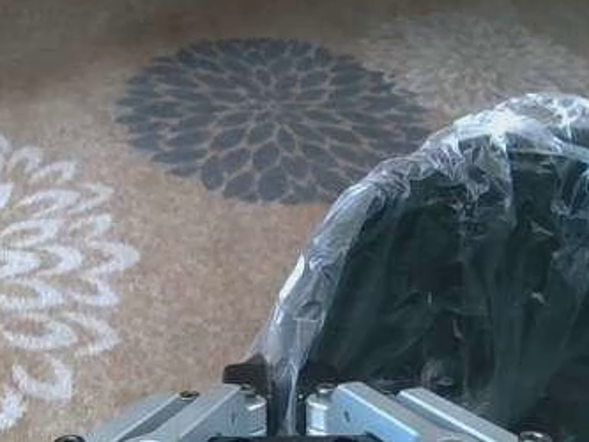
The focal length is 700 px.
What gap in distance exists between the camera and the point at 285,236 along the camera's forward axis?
684 millimetres

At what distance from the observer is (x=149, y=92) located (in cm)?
85.4

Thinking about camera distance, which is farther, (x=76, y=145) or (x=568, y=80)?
(x=568, y=80)

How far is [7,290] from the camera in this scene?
23.05 inches

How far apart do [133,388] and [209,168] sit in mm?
291

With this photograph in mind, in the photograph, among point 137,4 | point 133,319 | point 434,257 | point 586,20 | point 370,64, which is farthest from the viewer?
point 586,20

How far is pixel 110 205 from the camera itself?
2.248ft

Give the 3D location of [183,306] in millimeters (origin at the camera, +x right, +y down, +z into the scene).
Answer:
(-97, 74, 599)

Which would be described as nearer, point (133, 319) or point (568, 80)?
point (133, 319)

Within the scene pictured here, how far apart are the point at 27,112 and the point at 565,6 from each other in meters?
0.913

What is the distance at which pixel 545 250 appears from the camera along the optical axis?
0.779 ft

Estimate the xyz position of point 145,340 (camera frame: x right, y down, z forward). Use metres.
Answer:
(-0.122, 0.098, 0.566)

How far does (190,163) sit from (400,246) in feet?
1.822

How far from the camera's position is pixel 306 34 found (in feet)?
3.375

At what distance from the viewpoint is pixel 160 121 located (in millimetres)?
809

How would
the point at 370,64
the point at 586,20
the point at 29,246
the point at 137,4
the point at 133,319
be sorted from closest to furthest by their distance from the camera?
the point at 133,319, the point at 29,246, the point at 370,64, the point at 137,4, the point at 586,20

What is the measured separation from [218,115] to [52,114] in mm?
195

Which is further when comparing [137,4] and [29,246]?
[137,4]

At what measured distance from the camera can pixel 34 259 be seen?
617mm

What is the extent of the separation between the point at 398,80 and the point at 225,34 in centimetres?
25.7

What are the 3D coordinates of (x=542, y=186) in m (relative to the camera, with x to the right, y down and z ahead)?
(0.080, -0.011, 0.233)

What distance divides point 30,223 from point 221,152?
226 mm

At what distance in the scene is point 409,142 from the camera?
84.3 centimetres
